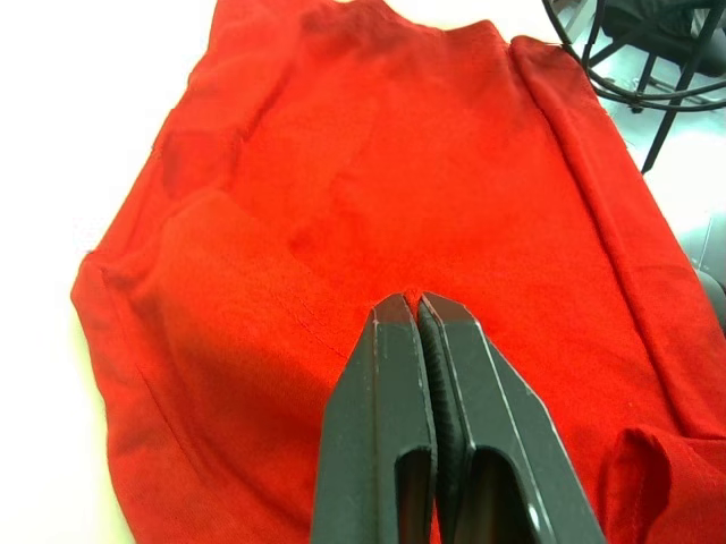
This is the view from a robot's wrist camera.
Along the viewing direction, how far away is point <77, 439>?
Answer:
Approximately 12.5 centimeters.
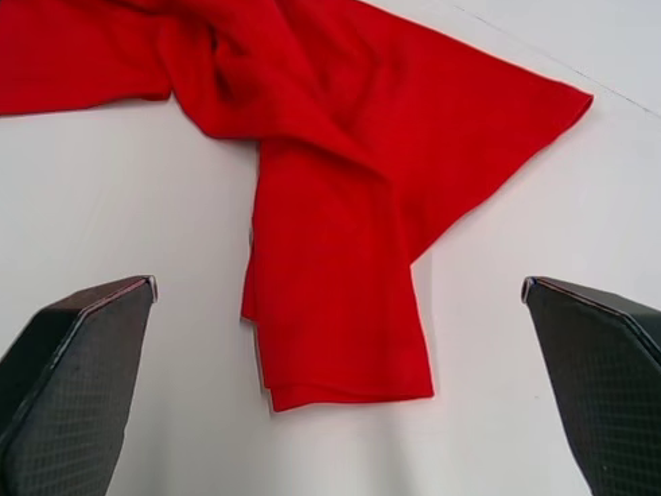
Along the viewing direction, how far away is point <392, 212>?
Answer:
Approximately 22.2 centimeters.
